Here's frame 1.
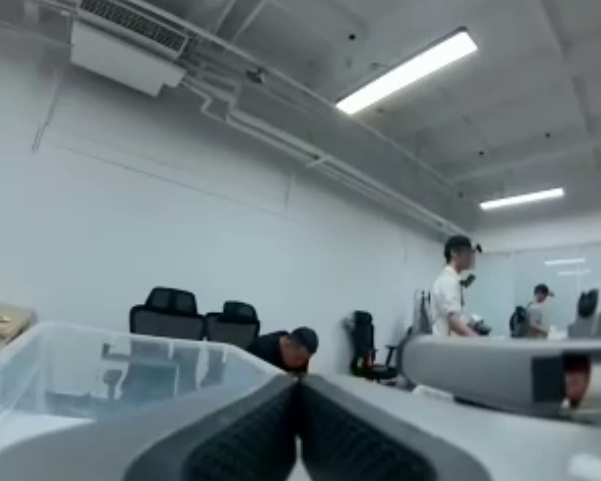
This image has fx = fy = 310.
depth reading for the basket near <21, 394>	0.30 m
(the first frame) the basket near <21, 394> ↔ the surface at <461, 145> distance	5.12 m
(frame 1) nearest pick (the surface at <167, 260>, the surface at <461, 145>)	the surface at <167, 260>
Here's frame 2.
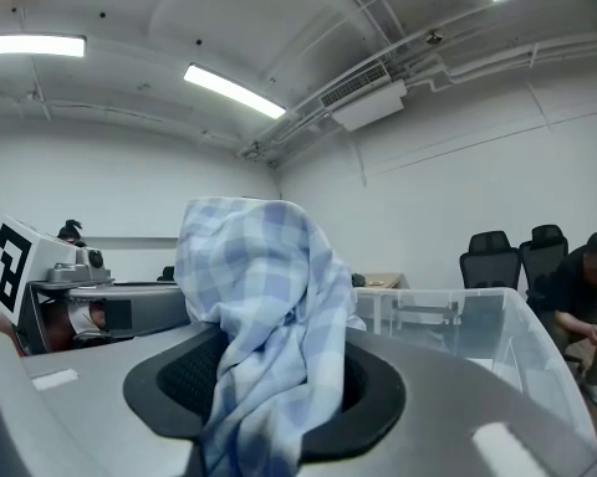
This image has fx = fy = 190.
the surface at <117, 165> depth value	1.64 m
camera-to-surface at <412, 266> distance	2.29 m
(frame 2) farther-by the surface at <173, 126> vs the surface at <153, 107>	0.41 m
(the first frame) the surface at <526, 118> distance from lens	3.32 m
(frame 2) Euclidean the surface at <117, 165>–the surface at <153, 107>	0.92 m
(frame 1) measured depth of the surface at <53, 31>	1.94 m
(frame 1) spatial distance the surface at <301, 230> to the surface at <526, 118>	3.30 m
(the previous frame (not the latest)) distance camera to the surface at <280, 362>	1.77 m
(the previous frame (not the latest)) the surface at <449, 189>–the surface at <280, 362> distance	4.75 m
